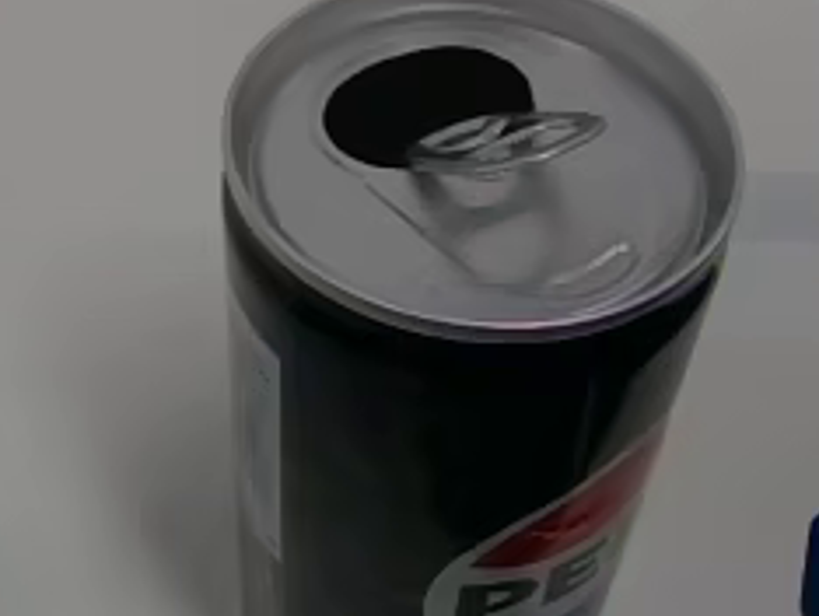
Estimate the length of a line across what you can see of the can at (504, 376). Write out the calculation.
True size ≈ 4.7 cm
Endpoints: (236, 376), (680, 376)
Size in the image = 680 − 236 = 444 px
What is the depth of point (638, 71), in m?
0.15
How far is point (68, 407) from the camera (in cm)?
23.8
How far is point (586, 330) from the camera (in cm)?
12.7
